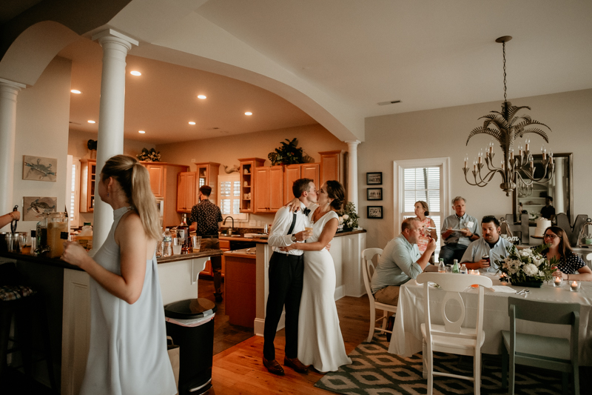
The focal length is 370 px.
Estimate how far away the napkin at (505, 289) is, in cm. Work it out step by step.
Opposite edges: (491, 289), (516, 290)
Physical span ≈ 20.2 cm
Apparent span = sqrt((516 - 491)^2 + (290 - 289)^2) = 25 px
Distance from the camera = focal length * physical span / apparent span = 370 * 20.2 / 25 = 299.0 cm
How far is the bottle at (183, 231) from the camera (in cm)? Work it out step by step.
Opposite edges: (183, 213), (184, 253)
Physical span ≈ 32.6 cm
Apparent span = sqrt((184 - 183)^2 + (253 - 213)^2) = 40 px
Distance from the camera = focal length * physical span / apparent span = 370 * 32.6 / 40 = 301.6 cm
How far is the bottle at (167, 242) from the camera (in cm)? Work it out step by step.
Opposite edges: (167, 228), (167, 256)
Physical span ≈ 21.3 cm
Apparent span = 256 - 228 = 28 px
Distance from the camera = focal length * physical span / apparent span = 370 * 21.3 / 28 = 281.5 cm
